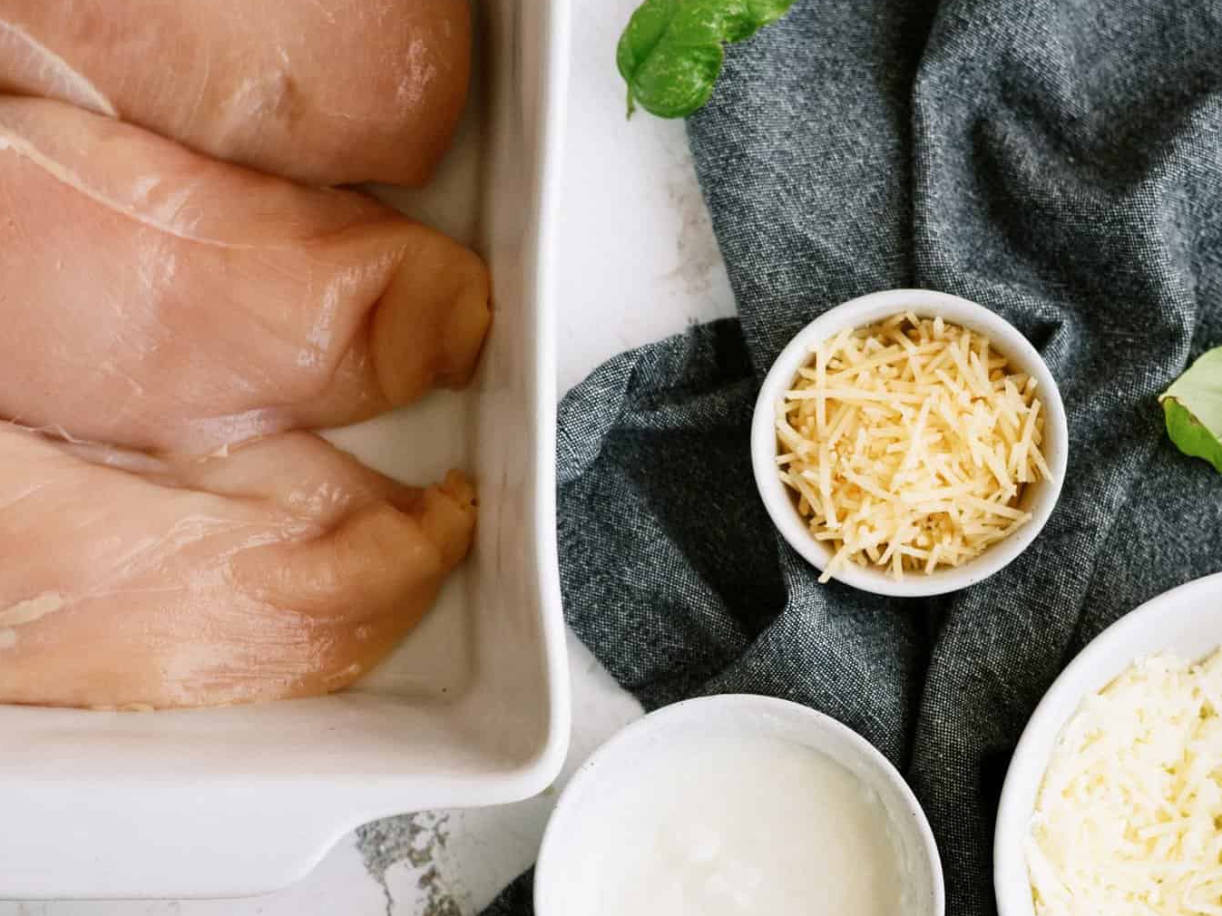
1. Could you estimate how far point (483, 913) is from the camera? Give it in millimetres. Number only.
612
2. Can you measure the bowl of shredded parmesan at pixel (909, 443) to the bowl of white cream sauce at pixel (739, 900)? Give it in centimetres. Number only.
11.2
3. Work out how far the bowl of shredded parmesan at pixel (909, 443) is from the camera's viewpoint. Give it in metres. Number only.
0.588
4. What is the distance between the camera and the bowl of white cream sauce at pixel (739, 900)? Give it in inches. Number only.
23.6
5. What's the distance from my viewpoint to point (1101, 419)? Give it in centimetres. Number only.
61.3
